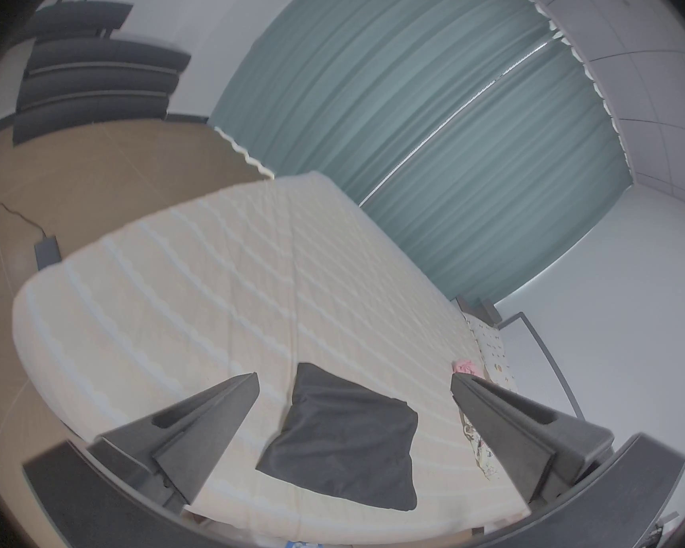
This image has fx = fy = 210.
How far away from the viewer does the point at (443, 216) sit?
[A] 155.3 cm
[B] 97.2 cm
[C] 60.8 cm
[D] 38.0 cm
A
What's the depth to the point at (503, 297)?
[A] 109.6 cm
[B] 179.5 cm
B
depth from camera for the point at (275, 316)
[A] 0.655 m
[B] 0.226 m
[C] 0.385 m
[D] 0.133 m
C
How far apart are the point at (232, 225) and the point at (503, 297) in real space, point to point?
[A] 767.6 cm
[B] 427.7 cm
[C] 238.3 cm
C
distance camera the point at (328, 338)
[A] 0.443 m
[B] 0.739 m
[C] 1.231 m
A
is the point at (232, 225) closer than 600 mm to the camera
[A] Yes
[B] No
A
